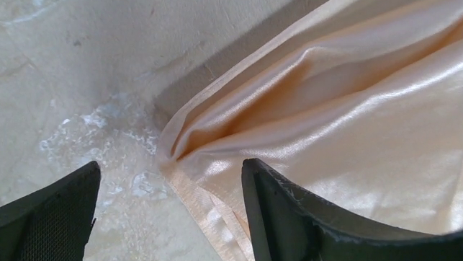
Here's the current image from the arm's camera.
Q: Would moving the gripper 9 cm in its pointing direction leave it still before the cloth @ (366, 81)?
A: No.
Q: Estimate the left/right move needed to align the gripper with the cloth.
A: Right 10.6 cm.
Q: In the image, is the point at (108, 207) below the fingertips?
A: Yes.
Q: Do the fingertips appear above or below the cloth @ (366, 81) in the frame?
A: Below.
